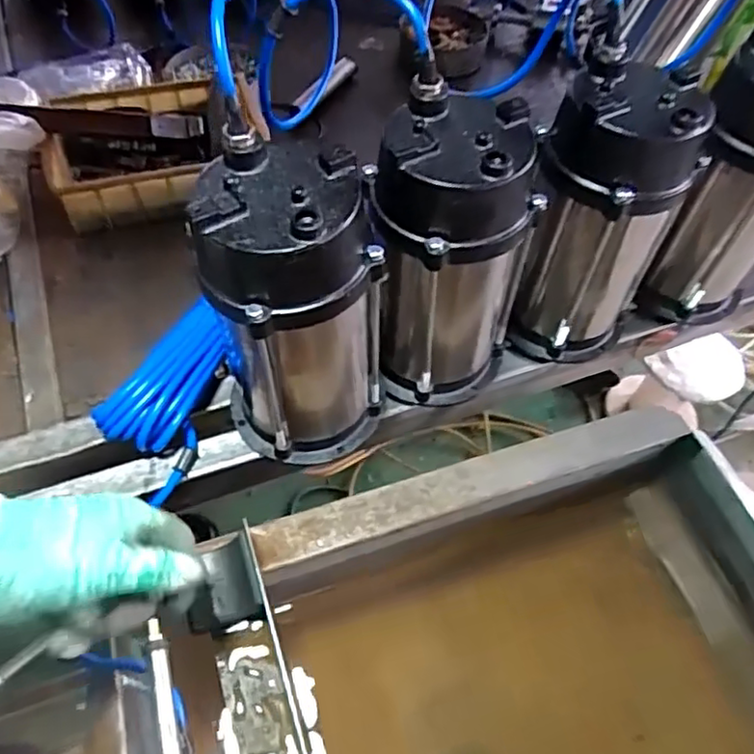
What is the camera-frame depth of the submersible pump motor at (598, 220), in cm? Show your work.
Edges: (659, 70), (527, 356)
True span across the view ≈ 28.4 cm
Span in pixels = √((659 - 527)² + (356 - 70)²) = 315 px
Focal length ≈ 650 px
Depth = focal length × true span / span in pixels = 650 × 28.4 / 315 = 58.6 cm
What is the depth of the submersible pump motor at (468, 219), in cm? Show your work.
Edges: (490, 98), (397, 401)
True span across the view ≈ 27.0 cm
Span in pixels = √((490 - 397)² + (401 - 98)²) = 317 px
Depth = focal length × true span / span in pixels = 650 × 27.0 / 317 = 55.4 cm
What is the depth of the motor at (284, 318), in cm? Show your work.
Edges: (226, 134), (310, 464)
True span across the view ≈ 26.8 cm
Span in pixels = √((310 - 226)² + (464 - 134)²) = 341 px
Depth = focal length × true span / span in pixels = 650 × 26.8 / 341 = 51.1 cm
